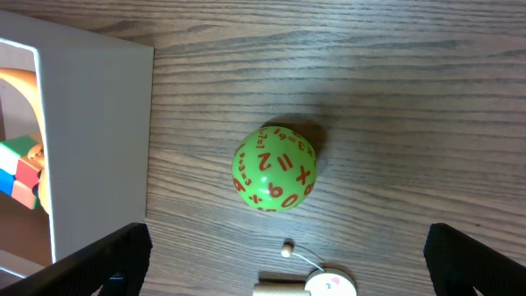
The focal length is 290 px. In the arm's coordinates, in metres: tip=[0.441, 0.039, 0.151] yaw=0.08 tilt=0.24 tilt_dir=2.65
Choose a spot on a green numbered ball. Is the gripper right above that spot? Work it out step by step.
Green numbered ball: pixel (274, 168)
Spot straight below the gripper: (322, 121)
Gap right in the picture ≈ -0.026 m
Gap up in the picture ≈ -0.018 m
Picture right, in the arm's axes = (cos(yaw), sin(yaw)) = (cos(0.08), sin(0.08)) = (0.997, 0.080)
Picture up, in the arm's axes = (-sin(yaw), cos(yaw)) = (-0.080, 0.997)
Move = gap right * picture right + gap up * picture up = -0.026 * (0.997, 0.080) + (-0.018) * (-0.080, 0.997) = (-0.024, -0.020) m
Target = tip + move = (0.441, 0.039) + (-0.024, -0.020) = (0.417, 0.019) m
Length of the move = sqrt((-0.024)^2 + (-0.020)^2) = 0.031 m
Lined up (within 0.02 m)? 0.031 >= 0.02, so no
